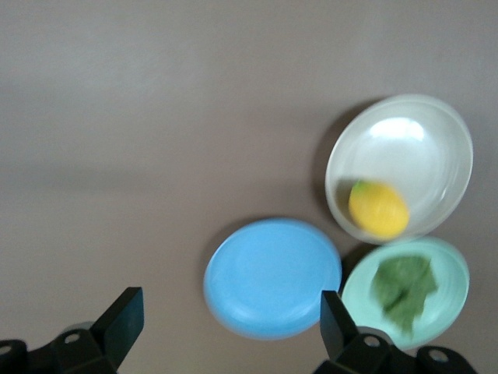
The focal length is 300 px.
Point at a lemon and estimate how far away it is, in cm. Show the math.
Pixel: (379, 210)
Opposite edges: (350, 194), (407, 223)
Span in the image = √((407 − 350)² + (223 − 194)²) = 64 px
Real span ≈ 7.8 cm
Depth = focal length × real span ÷ span in the image = 300 × 7.8 ÷ 64 = 36.6 cm
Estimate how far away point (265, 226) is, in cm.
42.4
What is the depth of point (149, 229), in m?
0.433
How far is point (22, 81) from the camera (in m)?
0.365
